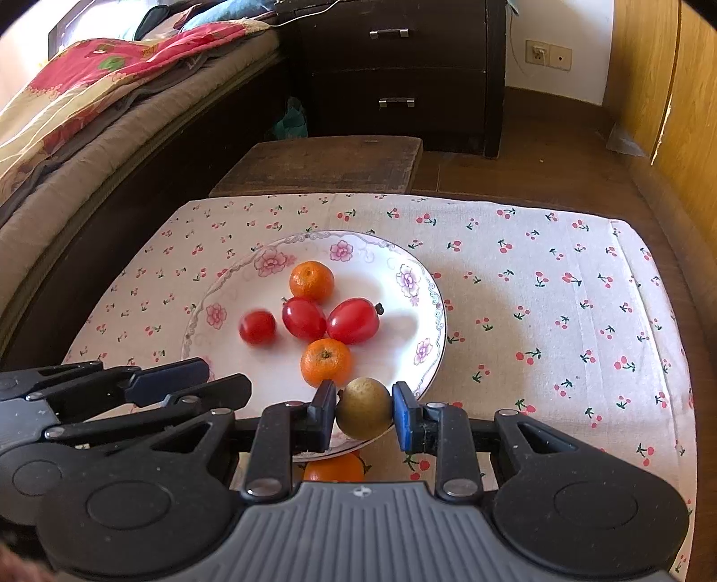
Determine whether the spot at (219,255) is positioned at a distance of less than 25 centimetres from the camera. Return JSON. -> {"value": false}
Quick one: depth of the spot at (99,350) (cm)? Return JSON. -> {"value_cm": 26.2}
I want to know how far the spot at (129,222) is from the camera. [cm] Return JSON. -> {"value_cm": 37.9}
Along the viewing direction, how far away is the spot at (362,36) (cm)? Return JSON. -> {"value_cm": 60.4}
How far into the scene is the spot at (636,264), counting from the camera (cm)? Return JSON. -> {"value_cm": 23.6}
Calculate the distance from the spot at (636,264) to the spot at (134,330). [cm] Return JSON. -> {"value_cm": 49.0}
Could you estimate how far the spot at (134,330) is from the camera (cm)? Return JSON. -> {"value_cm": 27.3}
